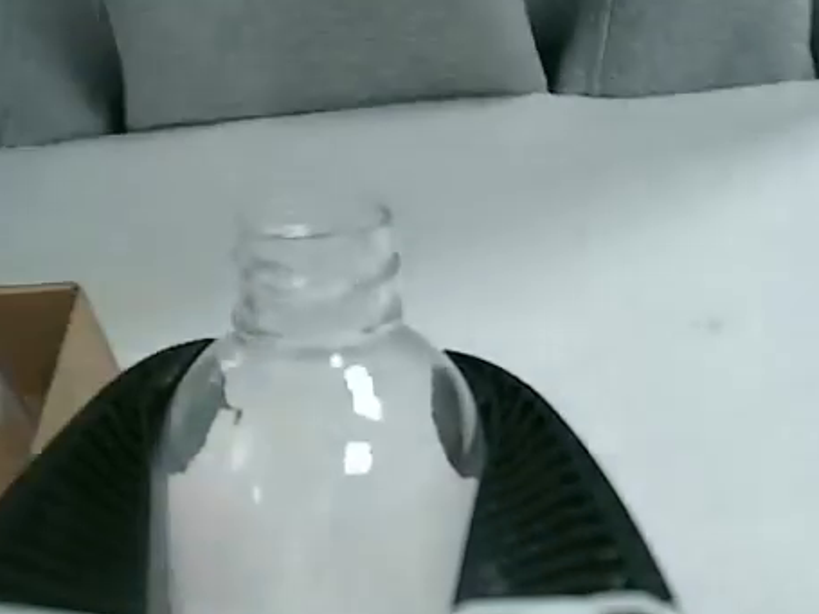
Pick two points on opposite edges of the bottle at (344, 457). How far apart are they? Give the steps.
Actual size ≈ 4.4 cm
Edge pixels: (159, 457), (483, 457)
Size in pixels = 483 - 159 = 324 px
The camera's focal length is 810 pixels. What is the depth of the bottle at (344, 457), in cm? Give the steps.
Depth = focal length · actual size / size in pixels = 810 · 4.4 / 324 = 11.0 cm
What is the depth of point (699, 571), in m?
0.227
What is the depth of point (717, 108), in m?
0.407
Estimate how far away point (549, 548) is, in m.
0.092
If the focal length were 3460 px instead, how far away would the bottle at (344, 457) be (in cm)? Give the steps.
Depth = focal length · actual size / size in pixels = 3460 · 4.4 / 324 = 47.0 cm
